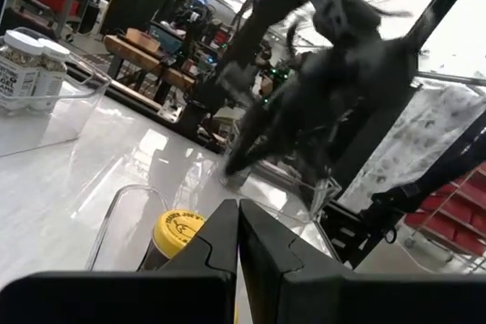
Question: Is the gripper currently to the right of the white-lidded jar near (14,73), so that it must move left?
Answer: Yes.

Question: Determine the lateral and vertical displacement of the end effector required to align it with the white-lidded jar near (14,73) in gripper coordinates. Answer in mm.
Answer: 284 left, 34 up

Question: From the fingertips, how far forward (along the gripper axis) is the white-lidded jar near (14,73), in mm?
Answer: 320

